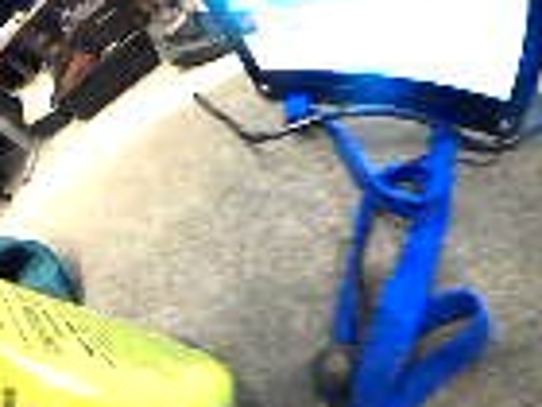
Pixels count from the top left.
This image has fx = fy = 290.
<question>What distance separates the spot at pixel [253, 238] from the camera?</question>
<answer>13 cm</answer>
<question>What distance separates the spot at pixel [303, 234] from the camera?</question>
<answer>12 cm</answer>
<question>What distance separates the spot at pixel [342, 56] from the camera?</question>
<answer>12 cm</answer>
